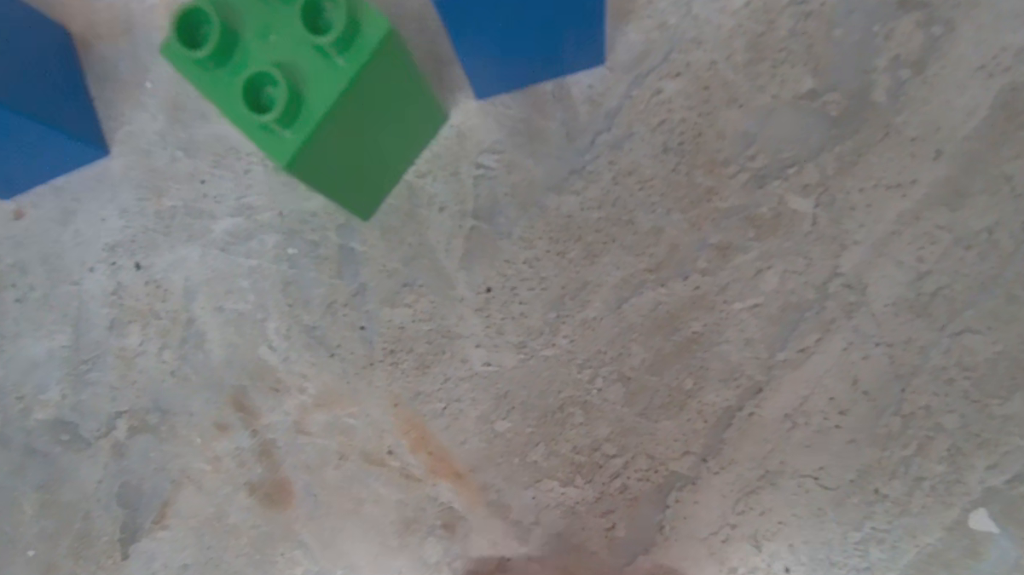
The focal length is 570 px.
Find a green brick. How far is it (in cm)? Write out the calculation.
Pixel: (278, 42)
Edges: (246, 134), (369, 3)
Apparent size = sqrt((369 - 246)^2 + (134 - 3)^2) = 180 px
Actual size ≈ 3.0 cm
Depth = focal length * actual size / apparent size = 570 * 3.0 / 180 = 9.5 cm
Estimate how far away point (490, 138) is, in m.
0.132
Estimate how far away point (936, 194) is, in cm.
12.7
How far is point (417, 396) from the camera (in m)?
0.135
